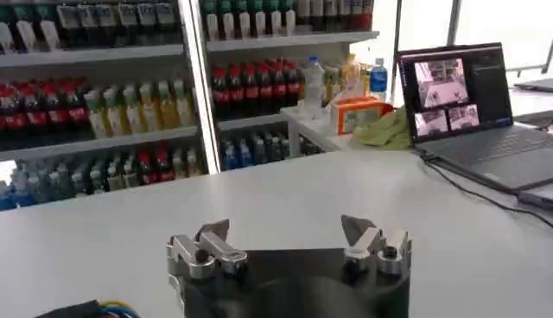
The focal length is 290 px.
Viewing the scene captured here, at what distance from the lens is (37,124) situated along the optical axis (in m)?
1.15

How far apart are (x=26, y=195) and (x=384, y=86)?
1522mm

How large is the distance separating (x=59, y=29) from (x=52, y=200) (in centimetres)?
71.3

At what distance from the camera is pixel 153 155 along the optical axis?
1376 millimetres

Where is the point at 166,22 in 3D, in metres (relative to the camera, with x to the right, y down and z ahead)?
(-0.485, -0.606, 1.212)

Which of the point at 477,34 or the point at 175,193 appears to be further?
the point at 477,34

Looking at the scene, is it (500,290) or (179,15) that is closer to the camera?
(500,290)

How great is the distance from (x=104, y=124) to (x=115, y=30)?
391 mm

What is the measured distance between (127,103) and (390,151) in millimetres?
1102

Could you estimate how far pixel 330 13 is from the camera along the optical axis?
4.529 ft

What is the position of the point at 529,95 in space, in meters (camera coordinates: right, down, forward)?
(1.088, -0.299, 1.234)

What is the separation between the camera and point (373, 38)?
58.57 inches

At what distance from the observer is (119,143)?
1240 mm

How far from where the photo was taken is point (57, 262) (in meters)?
0.41

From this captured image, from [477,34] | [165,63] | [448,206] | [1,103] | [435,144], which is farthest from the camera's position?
[477,34]

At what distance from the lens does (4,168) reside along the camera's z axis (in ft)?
5.76

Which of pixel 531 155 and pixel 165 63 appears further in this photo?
pixel 165 63

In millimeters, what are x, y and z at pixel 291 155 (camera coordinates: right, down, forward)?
(54, -38, 1332)

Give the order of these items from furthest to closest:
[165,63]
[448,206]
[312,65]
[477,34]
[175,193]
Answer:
[477,34] → [165,63] → [312,65] → [175,193] → [448,206]

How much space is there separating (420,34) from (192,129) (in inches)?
76.18

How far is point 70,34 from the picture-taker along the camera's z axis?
1.13 metres

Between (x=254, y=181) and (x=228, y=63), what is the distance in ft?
3.69

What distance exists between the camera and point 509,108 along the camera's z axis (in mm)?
799
